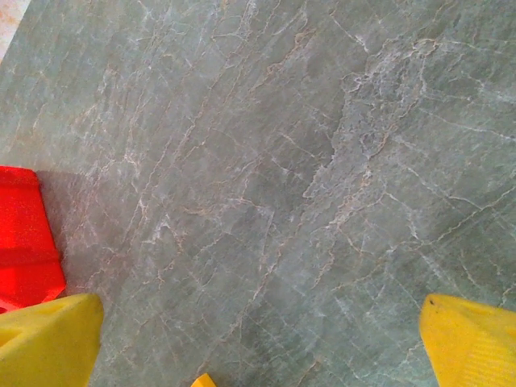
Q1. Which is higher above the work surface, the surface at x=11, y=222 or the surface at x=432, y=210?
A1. The surface at x=11, y=222

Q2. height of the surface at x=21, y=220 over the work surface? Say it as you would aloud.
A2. Three centimetres

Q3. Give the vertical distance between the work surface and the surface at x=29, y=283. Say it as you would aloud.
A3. Three centimetres

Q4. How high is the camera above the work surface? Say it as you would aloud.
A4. Sixteen centimetres

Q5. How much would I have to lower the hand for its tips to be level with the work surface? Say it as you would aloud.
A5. Eight centimetres

